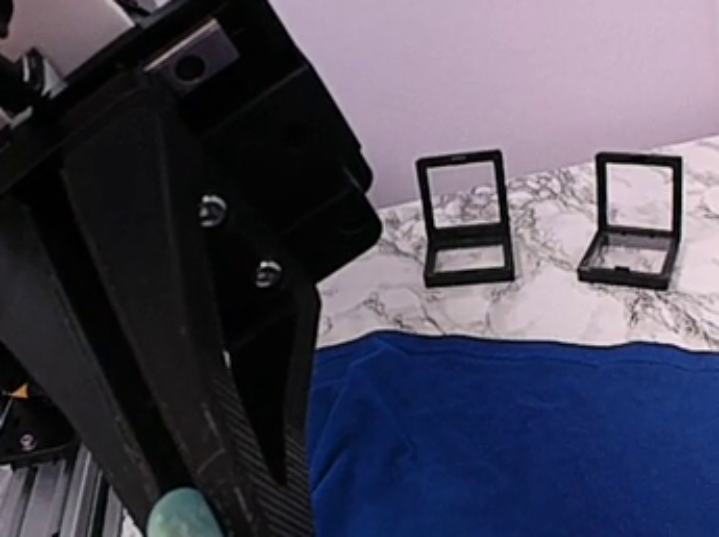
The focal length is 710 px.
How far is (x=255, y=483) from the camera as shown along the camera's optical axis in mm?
95

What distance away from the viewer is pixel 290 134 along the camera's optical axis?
5.63 inches

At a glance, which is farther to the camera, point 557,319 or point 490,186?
point 490,186

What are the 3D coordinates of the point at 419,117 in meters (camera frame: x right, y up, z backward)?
(0.063, 0.154, -0.717)

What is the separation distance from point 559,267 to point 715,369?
0.17 metres

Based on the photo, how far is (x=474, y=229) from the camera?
1.931ft

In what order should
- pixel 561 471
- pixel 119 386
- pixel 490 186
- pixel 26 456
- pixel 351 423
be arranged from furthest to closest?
pixel 490 186 > pixel 26 456 > pixel 351 423 > pixel 561 471 > pixel 119 386

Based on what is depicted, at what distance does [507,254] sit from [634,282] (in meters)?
0.10

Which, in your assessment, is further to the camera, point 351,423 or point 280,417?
point 351,423

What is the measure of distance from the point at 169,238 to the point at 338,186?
56 mm

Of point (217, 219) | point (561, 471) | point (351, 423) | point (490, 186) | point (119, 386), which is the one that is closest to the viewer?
point (119, 386)

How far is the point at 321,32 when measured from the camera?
662mm

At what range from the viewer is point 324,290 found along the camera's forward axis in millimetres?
568

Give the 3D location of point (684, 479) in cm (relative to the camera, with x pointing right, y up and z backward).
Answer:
(16.2, -10.2, -31.6)

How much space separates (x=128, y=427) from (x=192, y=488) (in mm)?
13

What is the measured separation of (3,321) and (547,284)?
17.83 inches

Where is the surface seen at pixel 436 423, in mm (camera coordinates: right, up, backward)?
(43, -86, -388)

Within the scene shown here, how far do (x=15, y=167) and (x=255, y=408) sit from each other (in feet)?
0.20

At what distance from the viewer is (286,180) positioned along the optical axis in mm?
148

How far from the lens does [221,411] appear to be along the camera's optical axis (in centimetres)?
9.6

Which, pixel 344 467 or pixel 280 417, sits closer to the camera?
pixel 280 417

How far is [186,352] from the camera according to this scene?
0.10m

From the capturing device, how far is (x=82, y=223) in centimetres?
10.7
